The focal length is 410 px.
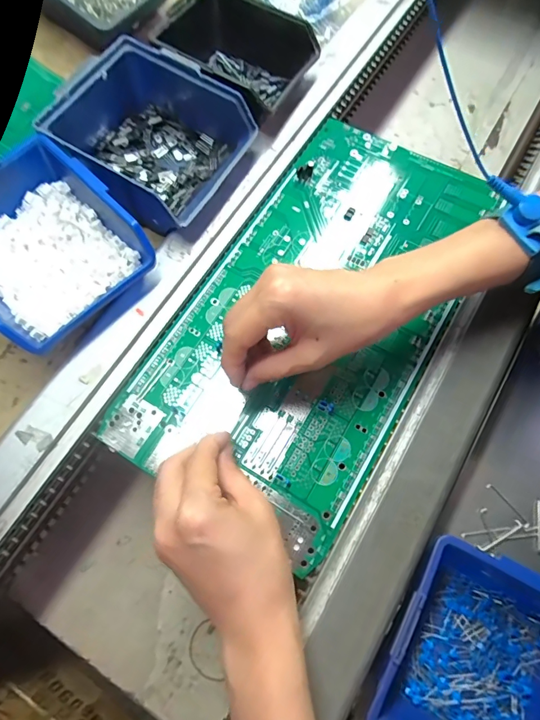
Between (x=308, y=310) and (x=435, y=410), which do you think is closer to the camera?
(x=308, y=310)

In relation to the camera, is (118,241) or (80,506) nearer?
(118,241)

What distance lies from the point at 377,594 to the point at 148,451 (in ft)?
0.588

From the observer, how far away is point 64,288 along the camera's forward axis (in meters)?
0.327

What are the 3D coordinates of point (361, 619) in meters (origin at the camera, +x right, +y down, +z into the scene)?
(0.056, 0.160, 0.254)

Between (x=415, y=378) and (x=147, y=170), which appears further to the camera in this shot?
(x=147, y=170)

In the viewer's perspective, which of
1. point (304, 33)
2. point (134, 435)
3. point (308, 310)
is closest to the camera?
point (308, 310)

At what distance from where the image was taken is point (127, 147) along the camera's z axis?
0.386m

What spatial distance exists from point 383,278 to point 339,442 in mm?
120

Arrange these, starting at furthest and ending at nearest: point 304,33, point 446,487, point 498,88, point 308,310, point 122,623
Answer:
point 498,88 → point 304,33 → point 122,623 → point 446,487 → point 308,310

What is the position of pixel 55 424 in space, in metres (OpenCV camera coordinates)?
(-0.154, 0.047, 0.297)

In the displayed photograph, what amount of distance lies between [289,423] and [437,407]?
106mm

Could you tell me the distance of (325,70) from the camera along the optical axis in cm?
41.4

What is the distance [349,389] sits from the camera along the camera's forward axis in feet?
1.025

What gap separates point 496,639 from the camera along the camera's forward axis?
288 millimetres

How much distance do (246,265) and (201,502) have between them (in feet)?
0.670

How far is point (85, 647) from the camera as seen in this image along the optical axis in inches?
13.68

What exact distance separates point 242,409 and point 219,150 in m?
0.245

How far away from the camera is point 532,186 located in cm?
37.4

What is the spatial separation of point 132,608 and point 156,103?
460mm

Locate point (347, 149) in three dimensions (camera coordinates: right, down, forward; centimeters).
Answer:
(7.4, -20.0, 39.3)

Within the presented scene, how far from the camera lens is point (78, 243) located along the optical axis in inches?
13.48

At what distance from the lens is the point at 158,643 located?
348 millimetres
